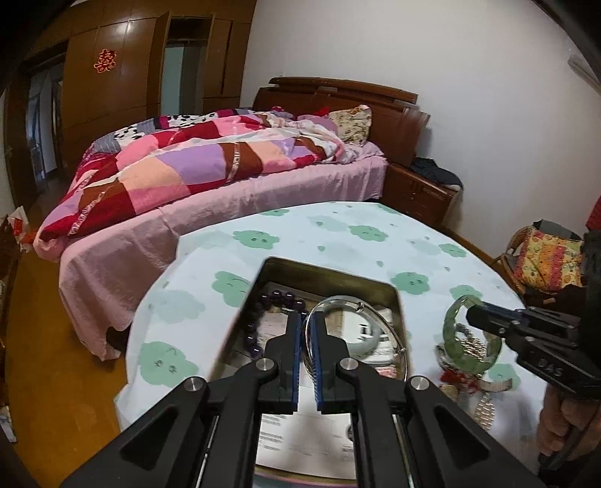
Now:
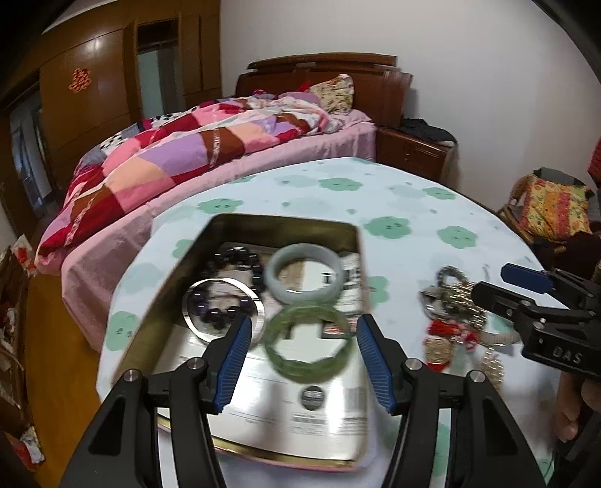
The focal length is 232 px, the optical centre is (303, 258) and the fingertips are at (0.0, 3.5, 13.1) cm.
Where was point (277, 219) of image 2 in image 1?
[325, 270]
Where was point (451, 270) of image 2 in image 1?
[460, 327]
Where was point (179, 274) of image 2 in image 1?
[237, 319]
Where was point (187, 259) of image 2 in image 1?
[244, 303]
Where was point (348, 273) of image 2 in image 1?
[383, 327]
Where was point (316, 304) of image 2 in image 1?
[359, 355]
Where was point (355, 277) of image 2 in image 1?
[388, 331]
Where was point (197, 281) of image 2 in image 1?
[250, 324]
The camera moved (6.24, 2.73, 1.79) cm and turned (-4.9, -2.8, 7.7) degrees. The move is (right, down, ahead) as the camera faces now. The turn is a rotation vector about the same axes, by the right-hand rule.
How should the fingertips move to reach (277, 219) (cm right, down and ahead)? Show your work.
Same point in image 1: (325, 270)
Lens distortion: small
Without the rotation = (325, 270) rotated by (4.9, 2.8, -7.7) degrees = (337, 246)
Parallax in x = 337 - 277 = 60 px
Pixels from centre = 337 - 303 = 34 px
Depth = (focal length * move right - pixels from centre * move ahead) / parallax = (232 * 6.24 - 34 * 1.79) / 60 = (1447.68 - 60.86) / 60 = 1386.82 / 60 = 23.1 cm
Right of the camera = (x - centre x) * depth / focal length = (277 - 303) * 23.1 / 232 = -2.6 cm
Down from the camera = (y - centre y) * depth / focal length = (219 - 258) * 23.1 / 232 = -3.9 cm
From the fingertips = (right, down, depth) - fingertips = (-2.6, -3.9, 23.1) - (0.0, 3.5, 13.1) = (-2.6, -7.4, 10.0) cm
Between the fingers? no
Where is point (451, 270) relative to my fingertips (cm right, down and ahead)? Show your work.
Same point in image 1: (460, 327)
Lens distortion: too large to triangulate
Depth by eye ≈ 22.3 cm
Right of the camera ≈ 16.8 cm
Down from the camera ≈ 1.3 cm
From the fingertips = (right, down, depth) - fingertips = (16.8, 1.3, 22.3) - (0.0, 3.5, 13.1) = (16.8, -2.2, 9.2) cm
Between the fingers? no
